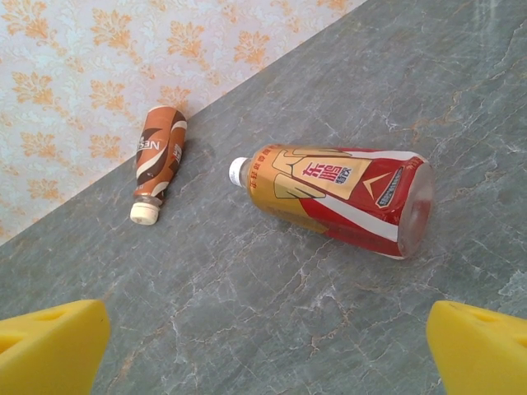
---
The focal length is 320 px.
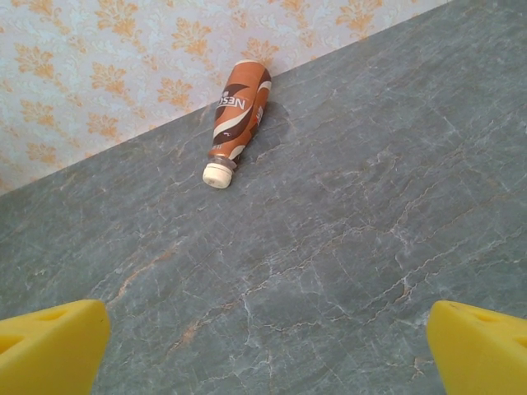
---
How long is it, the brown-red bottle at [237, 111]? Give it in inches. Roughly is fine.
7
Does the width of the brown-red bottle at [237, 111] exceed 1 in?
Yes.
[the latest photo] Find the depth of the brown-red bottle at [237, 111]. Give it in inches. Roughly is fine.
15
